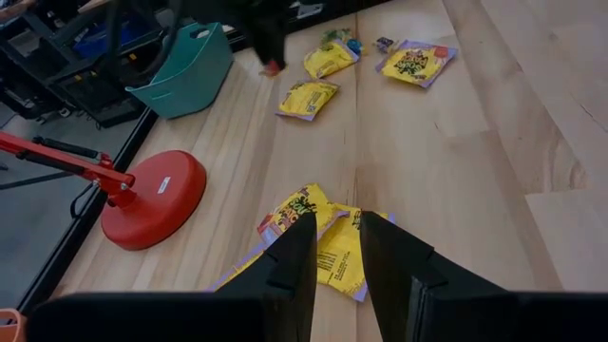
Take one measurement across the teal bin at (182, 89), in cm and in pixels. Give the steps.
Physical span ≈ 19.1 cm
Edge pixels: (155, 110), (224, 34)
Span in the image = √((224 - 155)² + (110 - 34)²) = 103 px
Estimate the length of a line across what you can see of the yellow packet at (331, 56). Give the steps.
Physical span ≈ 7.3 cm
Edge pixels: (305, 70), (348, 48)
Span in the image = √((348 - 305)² + (70 - 48)²) = 48 px
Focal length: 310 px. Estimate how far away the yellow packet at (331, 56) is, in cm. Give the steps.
Depth = focal length × physical span / span in the image = 310 × 7.3 / 48 = 47.1 cm
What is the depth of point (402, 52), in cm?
41.1
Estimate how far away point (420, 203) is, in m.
0.278
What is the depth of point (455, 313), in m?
0.049
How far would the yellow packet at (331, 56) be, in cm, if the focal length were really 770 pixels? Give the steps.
Depth = focal length × physical span / span in the image = 770 × 7.3 / 48 = 117.1 cm
